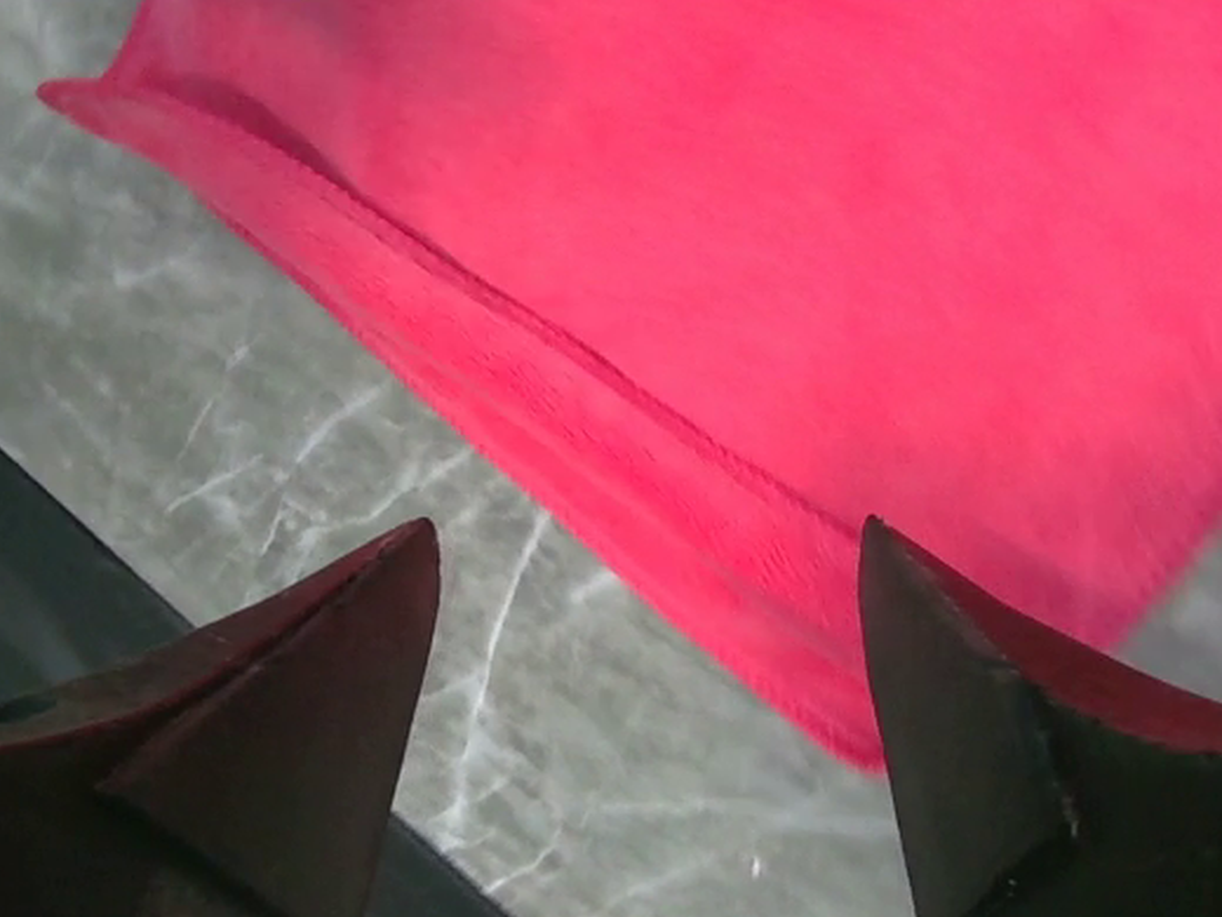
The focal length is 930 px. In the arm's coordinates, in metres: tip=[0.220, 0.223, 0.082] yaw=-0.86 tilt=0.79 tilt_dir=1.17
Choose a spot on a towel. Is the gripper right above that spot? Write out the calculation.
Towel: at (781, 205)
Spot straight below the gripper: (773, 464)
Gap right in the image ≈ 0.001 m
Gap up in the image ≈ 0.056 m
Image right, in the arm's axes = (cos(yaw), sin(yaw)) = (cos(-0.86), sin(-0.86)) = (0.652, -0.758)
Image up, in the arm's axes = (-sin(yaw), cos(yaw)) = (0.758, 0.652)
Move = gap right · image right + gap up · image up = 0.001 · (0.652, -0.758) + 0.056 · (0.758, 0.652) = (0.043, 0.036) m
Target = tip + move = (0.220, 0.223) + (0.043, 0.036) = (0.263, 0.259) m
Distance to move = √(0.043² + 0.036²) = 0.056 m
Lined up (within 0.02 m)? 0.056 ≥ 0.02, so no
